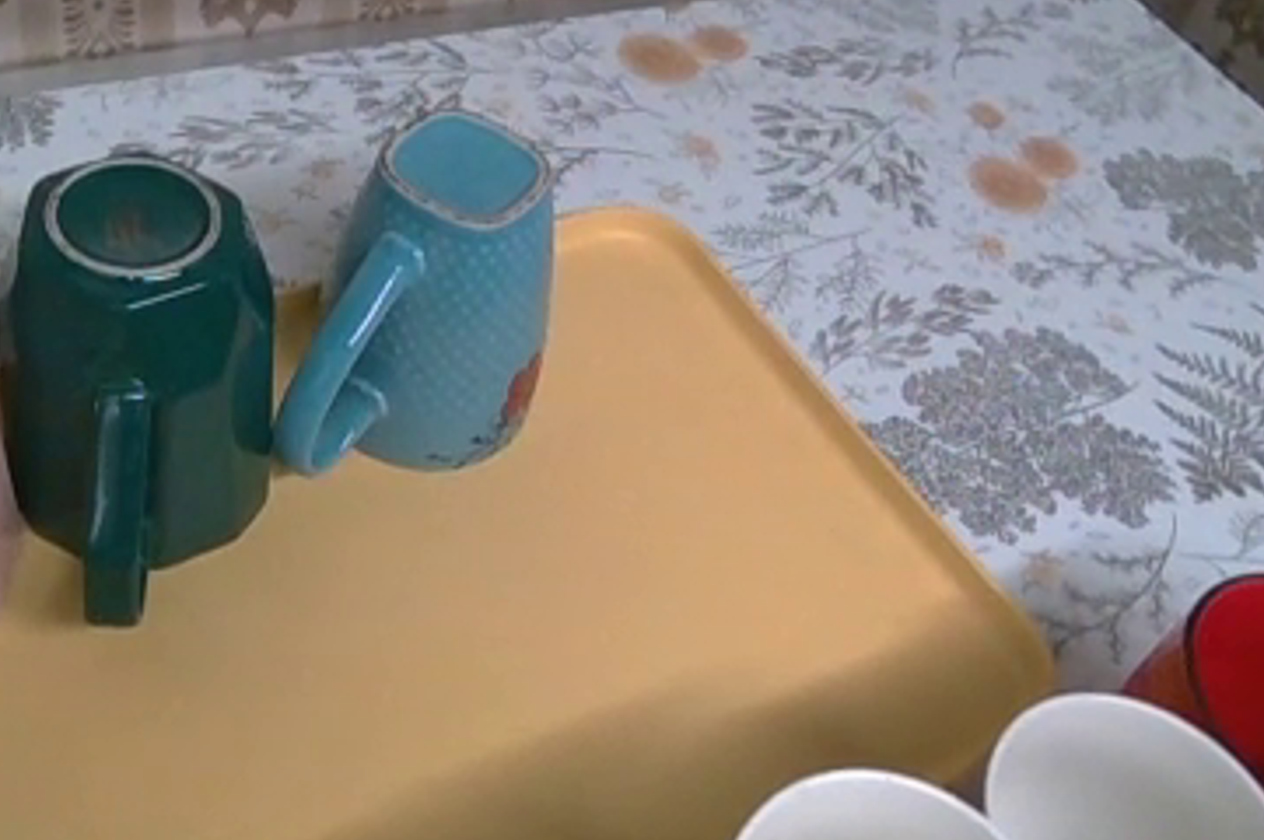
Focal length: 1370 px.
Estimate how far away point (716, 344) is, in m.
0.55
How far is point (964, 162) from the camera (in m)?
0.67
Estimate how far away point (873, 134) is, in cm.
67.0
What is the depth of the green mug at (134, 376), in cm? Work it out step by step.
Real size ≈ 13.1 cm
Edge pixels: (134, 155), (134, 621)
Size in the image = 621 − 155 = 466 px
Distance from the camera = focal length × real size ÷ size in the image = 1370 × 13.1 ÷ 466 = 38.5 cm
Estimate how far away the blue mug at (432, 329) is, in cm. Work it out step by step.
Real size ≈ 11.8 cm
Edge pixels: (385, 458), (507, 130)
Size in the image = √((507 − 385)² + (458 − 130)²) = 350 px
Distance from the camera = focal length × real size ÷ size in the image = 1370 × 11.8 ÷ 350 = 46.2 cm
